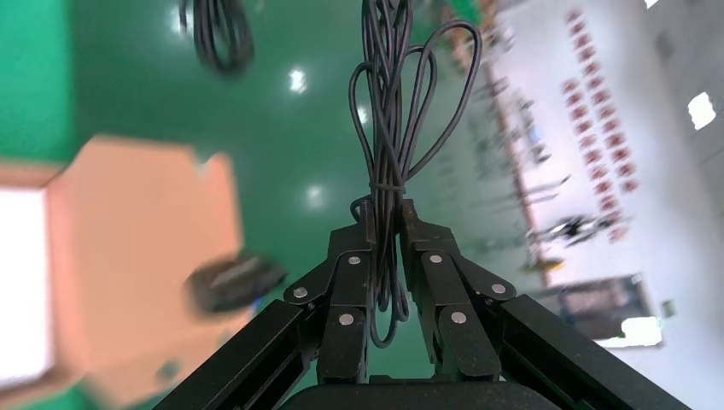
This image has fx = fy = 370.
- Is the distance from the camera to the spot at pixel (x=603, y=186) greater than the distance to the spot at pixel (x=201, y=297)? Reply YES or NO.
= YES.
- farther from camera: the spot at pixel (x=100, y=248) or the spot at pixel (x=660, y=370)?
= spot at pixel (x=660, y=370)
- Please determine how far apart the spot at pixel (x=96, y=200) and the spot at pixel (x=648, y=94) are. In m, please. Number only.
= 5.21
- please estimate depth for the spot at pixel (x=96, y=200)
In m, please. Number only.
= 0.45
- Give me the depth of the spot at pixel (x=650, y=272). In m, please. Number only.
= 4.01
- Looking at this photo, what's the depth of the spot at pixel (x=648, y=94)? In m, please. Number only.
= 4.10
